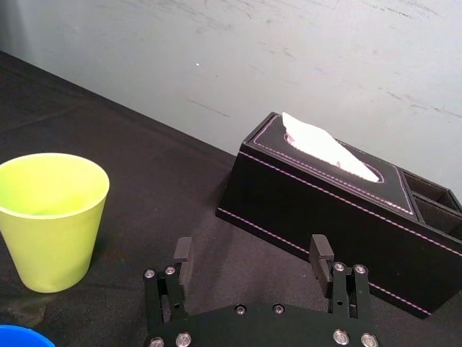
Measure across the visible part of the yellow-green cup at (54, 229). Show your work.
True span ≈ 9.6 cm
Endpoints: (54, 153), (54, 292)
Span in pixels = 292 - 153 = 139 px
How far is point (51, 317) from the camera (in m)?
0.185
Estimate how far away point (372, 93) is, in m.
0.569
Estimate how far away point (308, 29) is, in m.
0.560
